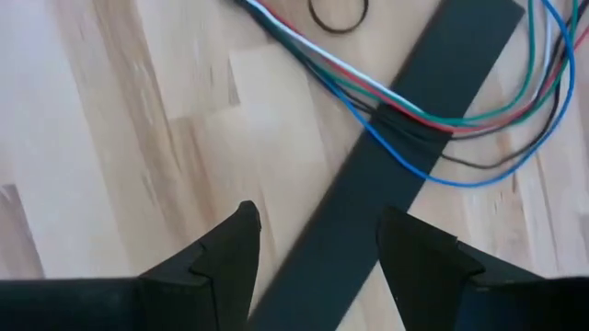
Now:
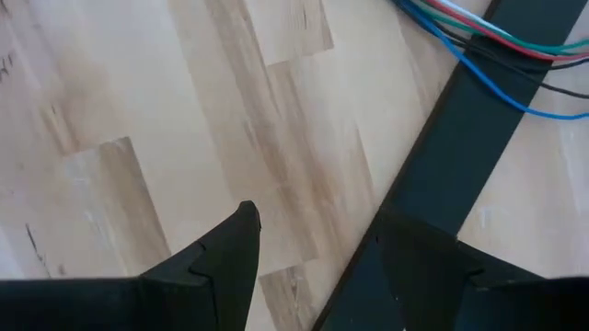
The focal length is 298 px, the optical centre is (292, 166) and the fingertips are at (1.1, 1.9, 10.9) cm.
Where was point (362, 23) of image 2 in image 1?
[271, 83]
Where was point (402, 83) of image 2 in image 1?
[308, 145]
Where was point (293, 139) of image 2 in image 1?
[193, 195]
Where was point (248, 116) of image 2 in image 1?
[148, 170]
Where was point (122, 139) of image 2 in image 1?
[8, 186]
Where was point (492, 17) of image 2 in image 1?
[398, 86]
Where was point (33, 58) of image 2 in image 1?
out of view
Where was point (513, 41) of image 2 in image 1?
[417, 112]
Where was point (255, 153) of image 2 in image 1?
[153, 205]
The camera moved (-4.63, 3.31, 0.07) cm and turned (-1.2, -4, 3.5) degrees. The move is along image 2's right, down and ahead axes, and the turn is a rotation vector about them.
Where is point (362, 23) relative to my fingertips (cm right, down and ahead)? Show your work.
Same point in image 1: (271, 83)
Lens distortion: small
With the camera's turn undone = (271, 83) rotated by (1.2, 4, -3.5) degrees = (287, 77)
Parallax in x = 287 - 362 = -75 px
Pixels from centre = 287 - 292 = -5 px
Depth = (focal length * move right - pixels from centre * move ahead) / parallax = (298 * (-4.63) - (-5) * 0.07) / (-75) = (-1379.74 - (-0.35)) / (-75) = -1379.39 / (-75) = 18.4 cm
Right of the camera = (x - centre x) * depth / focal length = (362 - 292) * 18.4 / 298 = 4.3 cm
Down from the camera = (y - centre y) * depth / focal length = (23 - 166) * 18.4 / 298 = -8.8 cm
Offset = (right, down, depth) - fingertips = (4.3, -8.8, 18.4) - (1.1, 1.9, 10.9) = (3.2, -10.7, 7.5) cm
Would the fingertips close on that exact spot? no
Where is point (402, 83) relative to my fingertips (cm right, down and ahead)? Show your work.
Same point in image 1: (308, 145)
Lens distortion: small
With the camera's turn undone = (308, 145) rotated by (1.2, 4, -3.5) degrees = (327, 137)
Parallax in x = 327 - 402 = -75 px
Pixels from centre = 327 - 292 = 35 px
Depth = (focal length * move right - pixels from centre * move ahead) / parallax = (298 * (-4.63) - 35 * 0.07) / (-75) = (-1379.74 - 2.45) / (-75) = -1382.19 / (-75) = 18.4 cm
Right of the camera = (x - centre x) * depth / focal length = (402 - 292) * 18.4 / 298 = 6.8 cm
Down from the camera = (y - centre y) * depth / focal length = (83 - 166) * 18.4 / 298 = -5.1 cm
Offset = (right, down, depth) - fingertips = (6.8, -5.1, 18.4) - (1.1, 1.9, 10.9) = (5.7, -7.0, 7.5) cm
Would the fingertips close on that exact spot? no
